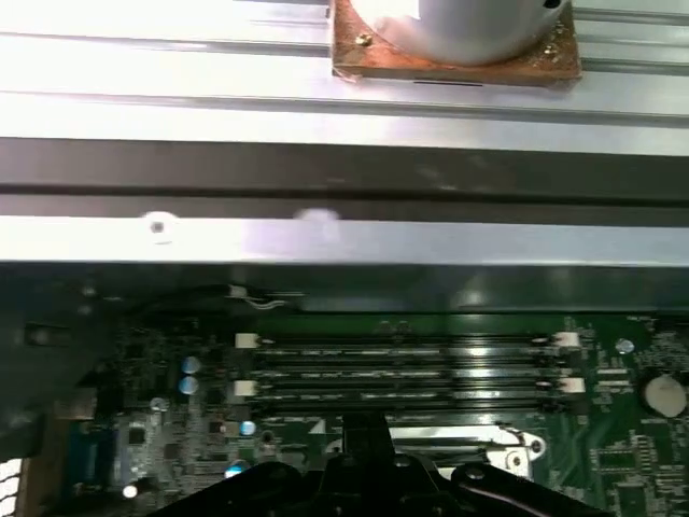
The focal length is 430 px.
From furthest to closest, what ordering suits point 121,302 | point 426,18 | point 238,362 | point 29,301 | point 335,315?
point 426,18, point 335,315, point 238,362, point 121,302, point 29,301

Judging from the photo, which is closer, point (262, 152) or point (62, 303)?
point (262, 152)

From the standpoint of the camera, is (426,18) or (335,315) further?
(426,18)

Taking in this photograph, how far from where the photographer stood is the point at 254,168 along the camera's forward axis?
0.065 m

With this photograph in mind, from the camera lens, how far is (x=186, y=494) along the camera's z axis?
188mm

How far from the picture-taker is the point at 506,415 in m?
0.203

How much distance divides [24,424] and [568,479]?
23.2cm

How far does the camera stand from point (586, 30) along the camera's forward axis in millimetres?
283

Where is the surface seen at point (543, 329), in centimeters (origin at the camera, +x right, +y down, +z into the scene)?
(10.1, 3.3, 21.4)

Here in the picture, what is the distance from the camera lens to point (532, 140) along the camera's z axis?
26.6cm

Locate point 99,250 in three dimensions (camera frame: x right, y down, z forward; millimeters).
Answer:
(-36, -2, 63)

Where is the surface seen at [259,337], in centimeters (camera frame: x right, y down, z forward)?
(-3.7, 3.4, 19.3)

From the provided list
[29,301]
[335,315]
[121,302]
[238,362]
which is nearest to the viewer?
[29,301]

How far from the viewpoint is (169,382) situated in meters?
0.198

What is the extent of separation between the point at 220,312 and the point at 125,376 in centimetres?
5.3

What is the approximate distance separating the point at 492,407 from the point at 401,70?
200 millimetres

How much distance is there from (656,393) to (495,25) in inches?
8.42

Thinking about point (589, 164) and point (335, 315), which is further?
point (335, 315)

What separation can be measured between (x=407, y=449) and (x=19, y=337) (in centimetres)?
15.8

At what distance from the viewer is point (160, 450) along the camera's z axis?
19.1cm

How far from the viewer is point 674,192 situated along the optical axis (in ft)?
0.220

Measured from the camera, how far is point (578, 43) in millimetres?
280
